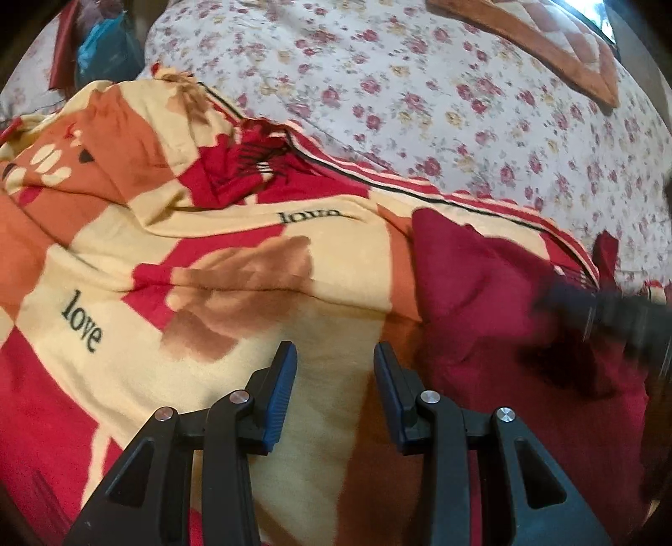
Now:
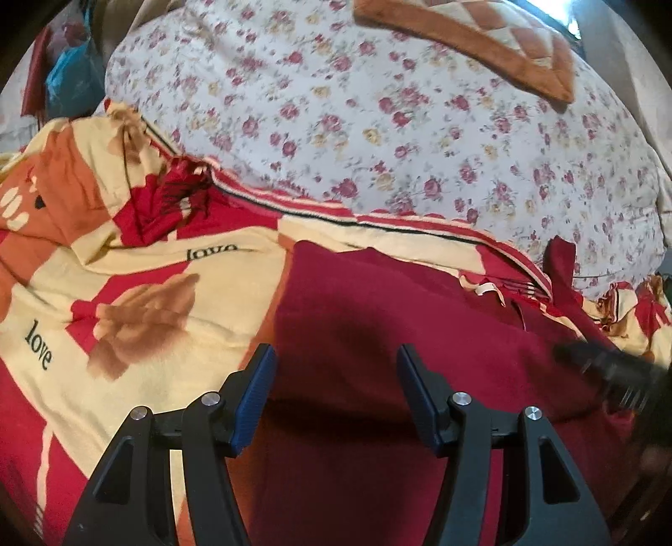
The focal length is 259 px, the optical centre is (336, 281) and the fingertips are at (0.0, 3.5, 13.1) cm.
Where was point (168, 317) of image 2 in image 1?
[287, 280]
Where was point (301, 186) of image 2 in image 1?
[386, 160]
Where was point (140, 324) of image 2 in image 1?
[240, 290]
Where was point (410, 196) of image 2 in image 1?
[488, 180]
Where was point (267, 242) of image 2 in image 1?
[364, 211]
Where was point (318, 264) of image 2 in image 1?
[444, 234]
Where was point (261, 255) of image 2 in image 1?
[363, 223]
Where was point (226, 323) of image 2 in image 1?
[355, 289]
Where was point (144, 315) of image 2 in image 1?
[251, 277]
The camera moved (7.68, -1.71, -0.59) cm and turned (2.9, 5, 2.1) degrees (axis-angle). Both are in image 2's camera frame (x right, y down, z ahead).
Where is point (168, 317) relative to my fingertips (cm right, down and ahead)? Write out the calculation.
Match in image 1: (287, 280)
Lens distortion: too large to triangulate
Estimated depth: about 15.6 cm
Right of the camera: about -12.1 cm
Down from the camera: about 2.6 cm
Offset = (right, down, depth) - fingertips = (-12.1, 2.6, 15.6) - (0.0, 3.5, 13.1) = (-12.1, -0.9, 2.5) cm
Would closing now pinch that exact spot? no
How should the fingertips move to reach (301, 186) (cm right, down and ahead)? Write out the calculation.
Match in image 1: (386, 160)
Lens distortion: too large to triangulate
Estimated depth: about 31.7 cm
Right of the camera: about -4.5 cm
Down from the camera: about -12.3 cm
Offset = (right, down, depth) - fingertips = (-4.5, -12.3, 31.7) - (0.0, 3.5, 13.1) = (-4.5, -15.8, 18.6) cm
Would closing now pinch that exact spot? no
